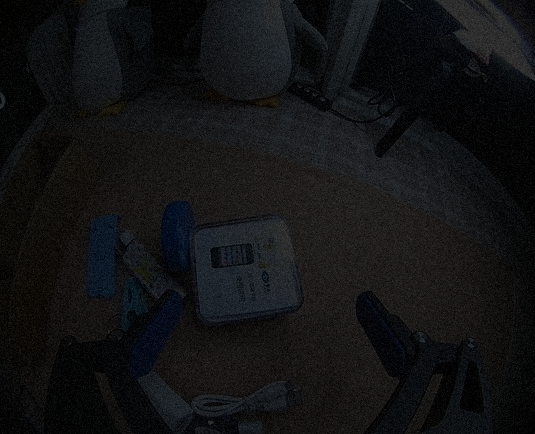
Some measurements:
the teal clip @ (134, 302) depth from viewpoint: 12.3 centimeters
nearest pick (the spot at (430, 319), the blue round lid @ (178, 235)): the blue round lid @ (178, 235)
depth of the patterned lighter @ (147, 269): 13.8 centimeters
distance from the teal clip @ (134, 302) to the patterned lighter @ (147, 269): 2.9 centimeters
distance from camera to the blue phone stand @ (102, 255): 14.1 centimeters
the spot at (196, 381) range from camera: 12.0 centimeters
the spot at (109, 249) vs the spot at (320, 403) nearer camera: the spot at (320, 403)
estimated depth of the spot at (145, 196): 17.3 centimeters
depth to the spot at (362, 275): 16.1 centimeters
